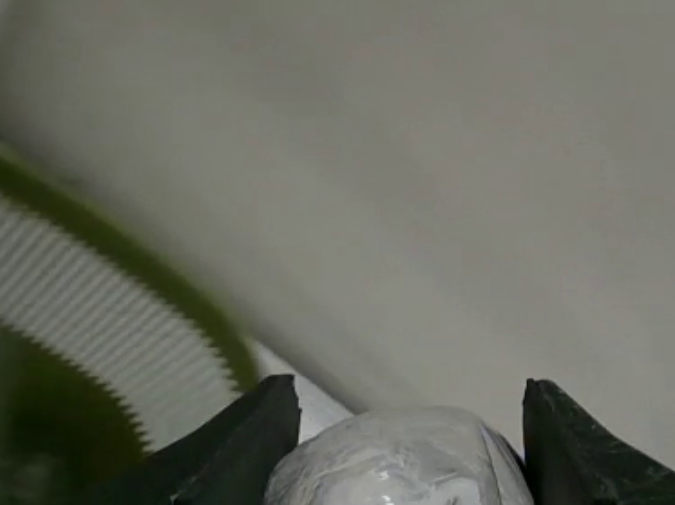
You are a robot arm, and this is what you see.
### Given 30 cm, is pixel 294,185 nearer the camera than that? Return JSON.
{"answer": false}

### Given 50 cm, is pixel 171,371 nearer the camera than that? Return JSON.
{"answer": true}

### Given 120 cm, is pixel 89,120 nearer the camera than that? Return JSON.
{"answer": true}

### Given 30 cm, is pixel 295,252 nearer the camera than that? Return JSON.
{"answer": false}

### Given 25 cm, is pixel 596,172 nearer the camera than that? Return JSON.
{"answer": false}

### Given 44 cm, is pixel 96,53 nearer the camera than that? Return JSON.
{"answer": false}

